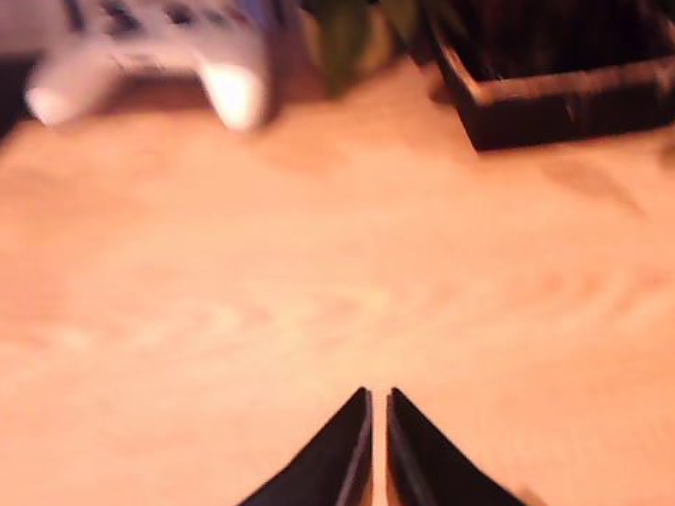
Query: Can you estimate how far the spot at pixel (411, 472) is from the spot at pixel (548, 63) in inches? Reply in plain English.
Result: Just about 14.5 inches.
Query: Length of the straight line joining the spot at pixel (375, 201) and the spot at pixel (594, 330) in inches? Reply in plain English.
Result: It comes to 5.2 inches.
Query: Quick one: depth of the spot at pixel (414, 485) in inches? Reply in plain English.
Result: Close to 3.6 inches.
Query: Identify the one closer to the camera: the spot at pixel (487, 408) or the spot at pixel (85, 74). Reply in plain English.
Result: I'd say the spot at pixel (487, 408).
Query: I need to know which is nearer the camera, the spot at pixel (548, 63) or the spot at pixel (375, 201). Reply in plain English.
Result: It's the spot at pixel (375, 201).
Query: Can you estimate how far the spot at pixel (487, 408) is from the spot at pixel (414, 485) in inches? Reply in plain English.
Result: About 6.2 inches.
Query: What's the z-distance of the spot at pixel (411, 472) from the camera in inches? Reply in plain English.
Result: Around 3.7 inches.
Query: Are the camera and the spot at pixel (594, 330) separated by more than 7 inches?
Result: yep
